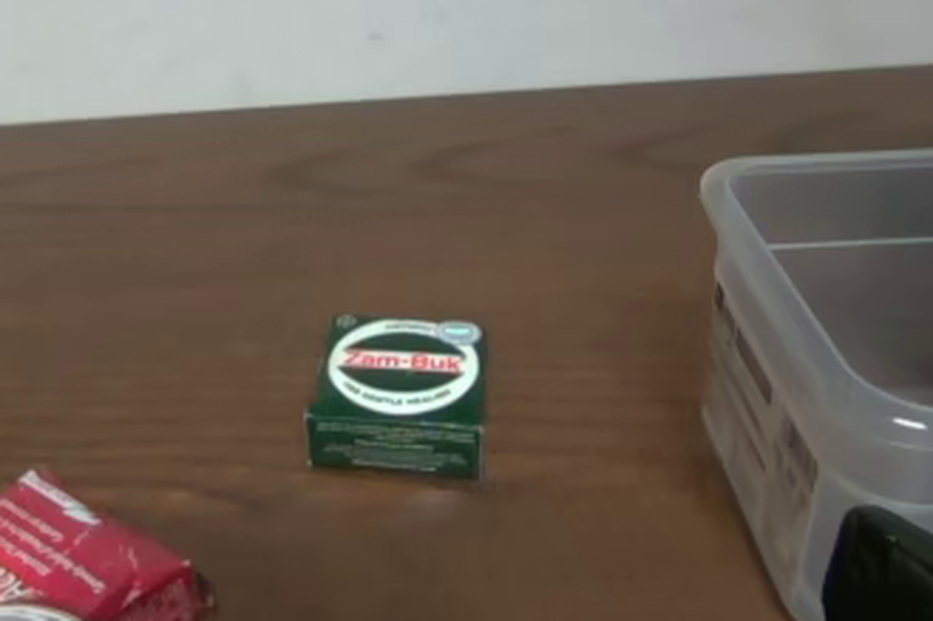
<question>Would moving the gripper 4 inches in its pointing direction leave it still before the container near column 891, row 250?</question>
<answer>yes</answer>
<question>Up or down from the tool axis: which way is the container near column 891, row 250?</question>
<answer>down</answer>
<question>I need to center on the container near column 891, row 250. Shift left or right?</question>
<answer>right</answer>
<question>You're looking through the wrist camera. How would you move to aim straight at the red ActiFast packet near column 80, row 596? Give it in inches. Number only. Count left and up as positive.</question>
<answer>(+3.0, -4.9)</answer>
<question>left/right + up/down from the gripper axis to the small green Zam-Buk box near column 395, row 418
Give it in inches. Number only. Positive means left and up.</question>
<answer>(-0.4, -5.0)</answer>
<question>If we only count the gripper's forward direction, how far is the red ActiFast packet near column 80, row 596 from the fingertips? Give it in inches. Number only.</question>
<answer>4.3</answer>
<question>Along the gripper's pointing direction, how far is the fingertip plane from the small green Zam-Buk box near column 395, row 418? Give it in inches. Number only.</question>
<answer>7.4</answer>
